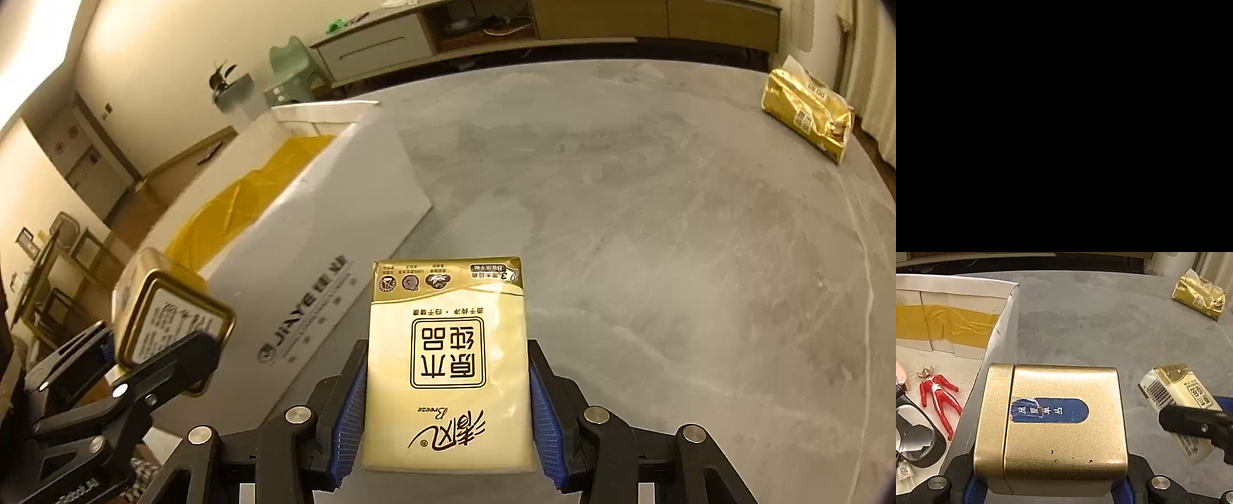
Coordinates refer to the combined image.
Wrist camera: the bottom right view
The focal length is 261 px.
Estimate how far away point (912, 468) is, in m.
0.226
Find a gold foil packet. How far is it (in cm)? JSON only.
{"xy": [1198, 294], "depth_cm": 53.8}
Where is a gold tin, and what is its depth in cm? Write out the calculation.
Position in the image: (1050, 429)
Edges: (977, 428), (1125, 434)
Size in pixels = sqrt((1125 - 977)^2 + (434 - 428)^2) = 148 px
Physical size: about 5.0 cm
Depth = focal length * physical size / size in pixels = 261 * 5.0 / 148 = 8.8 cm
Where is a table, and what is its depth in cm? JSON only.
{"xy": [1112, 324], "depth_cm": 45.9}
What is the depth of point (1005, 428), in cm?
8.4
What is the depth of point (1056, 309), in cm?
47.6
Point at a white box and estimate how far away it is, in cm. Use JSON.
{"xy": [1002, 336], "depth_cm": 22.2}
